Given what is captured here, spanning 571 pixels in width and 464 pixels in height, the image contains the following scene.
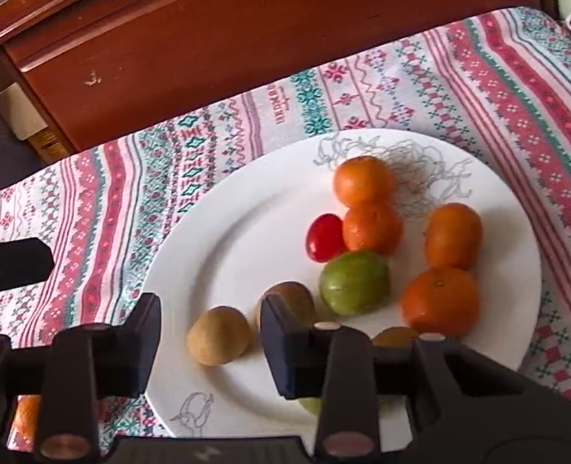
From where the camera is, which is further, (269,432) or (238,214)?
(238,214)

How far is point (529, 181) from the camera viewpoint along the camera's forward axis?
0.788 feet

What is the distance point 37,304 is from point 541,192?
1.085 ft

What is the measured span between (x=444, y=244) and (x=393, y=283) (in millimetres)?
36

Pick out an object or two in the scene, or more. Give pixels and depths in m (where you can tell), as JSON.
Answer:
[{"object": "white plate", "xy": [245, 236], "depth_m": 0.280}, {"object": "orange fruit", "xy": [26, 417]}]

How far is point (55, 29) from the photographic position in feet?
1.062

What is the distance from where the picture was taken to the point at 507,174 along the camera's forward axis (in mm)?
247

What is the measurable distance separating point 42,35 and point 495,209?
34.6 centimetres

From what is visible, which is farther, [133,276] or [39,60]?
[39,60]

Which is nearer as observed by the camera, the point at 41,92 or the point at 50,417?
the point at 50,417

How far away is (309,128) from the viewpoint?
1.081ft

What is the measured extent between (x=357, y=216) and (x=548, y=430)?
0.176m

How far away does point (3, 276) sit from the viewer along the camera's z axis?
0.468 ft

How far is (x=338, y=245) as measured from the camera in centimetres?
24.2

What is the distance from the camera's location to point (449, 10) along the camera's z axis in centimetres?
32.6

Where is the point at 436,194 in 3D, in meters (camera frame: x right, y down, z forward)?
(0.081, -0.019, 0.249)

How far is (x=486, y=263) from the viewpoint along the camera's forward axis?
20.9 cm

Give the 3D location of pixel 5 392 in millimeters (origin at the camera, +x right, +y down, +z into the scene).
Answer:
(-48, 30, 72)
